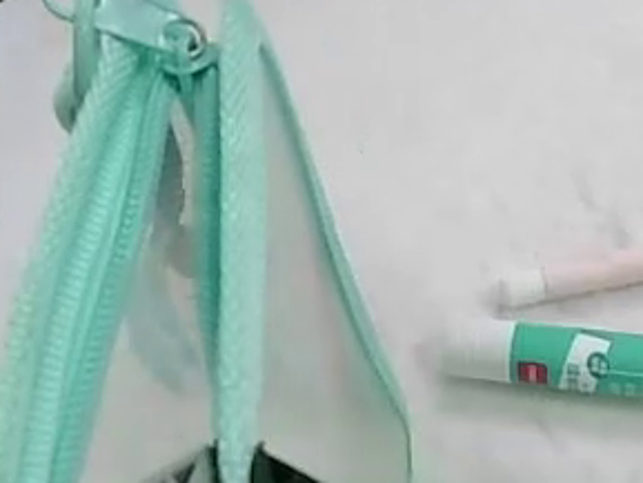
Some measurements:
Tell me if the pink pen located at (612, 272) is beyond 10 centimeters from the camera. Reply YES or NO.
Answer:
YES
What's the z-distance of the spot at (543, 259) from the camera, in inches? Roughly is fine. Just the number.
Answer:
13
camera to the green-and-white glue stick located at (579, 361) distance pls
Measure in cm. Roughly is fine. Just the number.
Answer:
30
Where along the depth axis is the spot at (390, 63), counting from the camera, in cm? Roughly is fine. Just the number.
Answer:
37
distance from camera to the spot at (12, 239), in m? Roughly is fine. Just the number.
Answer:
0.39
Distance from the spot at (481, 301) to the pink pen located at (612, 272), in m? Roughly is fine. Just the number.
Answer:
0.04
